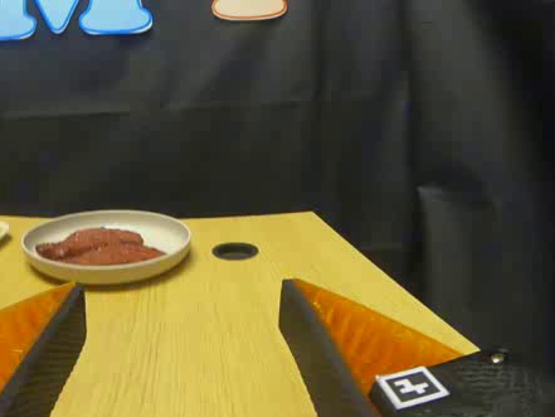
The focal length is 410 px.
Determine whether pixel (175,237) is located at a distance greater than 1100 mm from the camera.
no
Of pixel (242,286) and pixel (410,246), which lies nearer to the camera?
pixel (242,286)
how far away is pixel (59,86) from the camera in this shot
Roughly is fine.
659 mm
What's the distance from my viewpoint to pixel (4,15)? Roughly is fine.
581 mm
